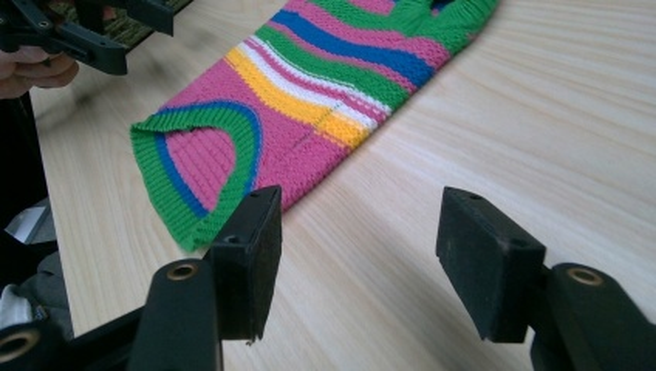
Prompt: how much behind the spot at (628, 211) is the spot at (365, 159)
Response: 5.7 cm.

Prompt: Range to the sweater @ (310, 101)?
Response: 20.4 cm.

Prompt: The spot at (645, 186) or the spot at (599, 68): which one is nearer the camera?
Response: The spot at (645, 186).

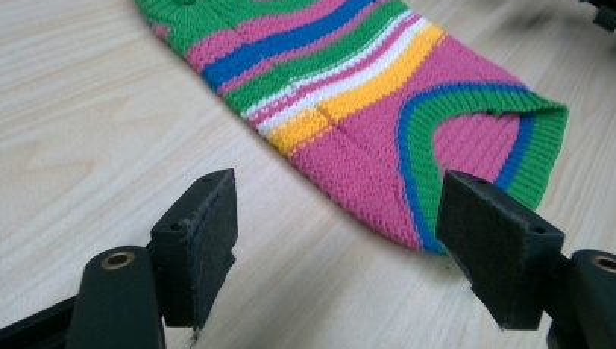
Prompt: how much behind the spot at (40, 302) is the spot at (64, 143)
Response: 2.9 cm.

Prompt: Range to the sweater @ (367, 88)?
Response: 18.5 cm.

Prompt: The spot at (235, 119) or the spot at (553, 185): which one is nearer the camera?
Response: The spot at (235, 119).

